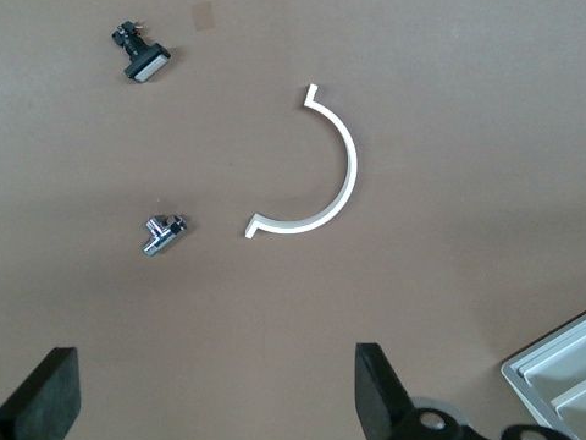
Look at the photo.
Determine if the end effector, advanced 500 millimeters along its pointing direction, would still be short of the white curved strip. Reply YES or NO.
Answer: NO
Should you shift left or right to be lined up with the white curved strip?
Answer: right
